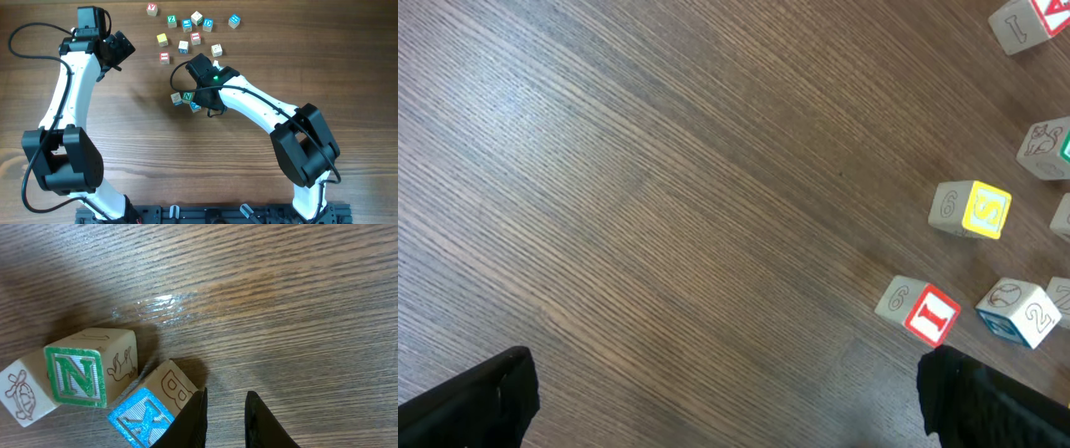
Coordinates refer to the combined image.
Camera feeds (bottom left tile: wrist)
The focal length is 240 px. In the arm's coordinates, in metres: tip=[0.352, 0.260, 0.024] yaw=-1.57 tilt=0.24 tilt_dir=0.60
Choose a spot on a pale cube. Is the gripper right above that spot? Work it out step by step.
Pale cube: at (18, 396)
Where the gripper would land: (235, 363)
Error right in the picture ≈ -0.106 m
Error up in the picture ≈ -0.013 m
Picture right, in the arm's axes = (cos(yaw), sin(yaw)) = (cos(-1.57), sin(-1.57)) = (0.001, -1.000)
Picture up, in the arm's axes = (-sin(yaw), cos(yaw)) = (1.000, 0.001)
Move = error right * picture right + error up * picture up = -0.106 * (0.001, -1.000) + (-0.013) * (1.000, 0.001) = (-0.013, 0.106) m
Goal = tip + move = (0.352, 0.260) + (-0.013, 0.106) = (0.339, 0.366) m
Distance to move = sqrt((-0.013)^2 + 0.106^2) = 0.107 m
Lined up (within 0.02 m)? 0.107 >= 0.02, so no
